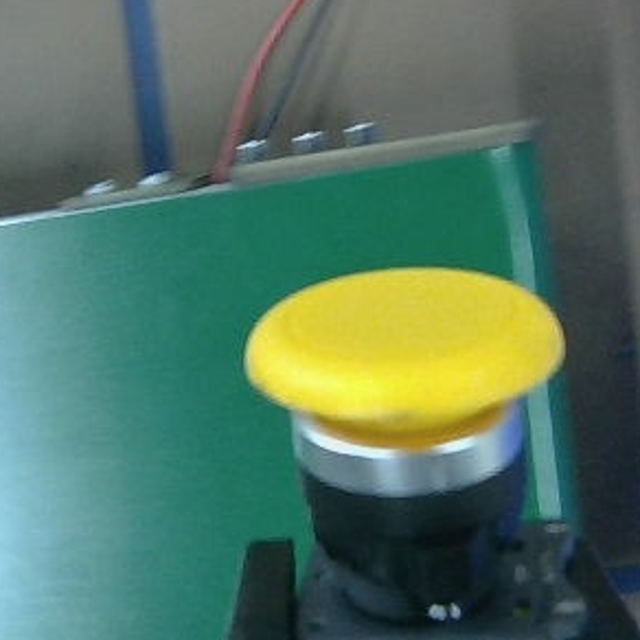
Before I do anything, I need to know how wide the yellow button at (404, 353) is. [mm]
42 mm.
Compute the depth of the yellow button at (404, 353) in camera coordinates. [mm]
132 mm.
